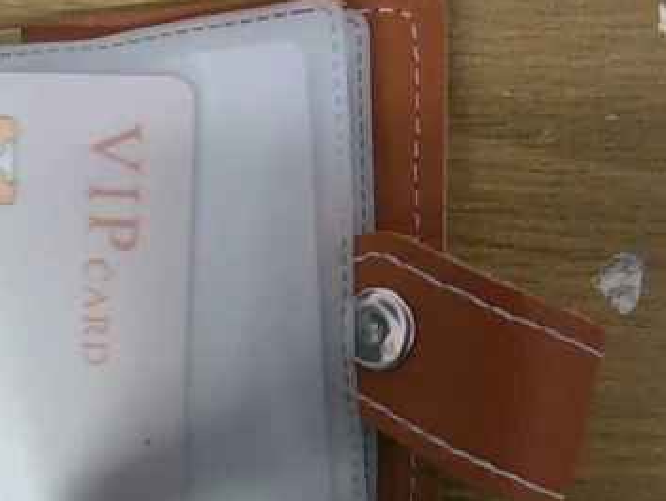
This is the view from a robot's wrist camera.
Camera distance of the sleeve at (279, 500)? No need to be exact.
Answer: 90 millimeters
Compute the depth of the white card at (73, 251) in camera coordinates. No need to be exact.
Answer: 90 millimeters
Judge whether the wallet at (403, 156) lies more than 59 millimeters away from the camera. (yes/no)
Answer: yes
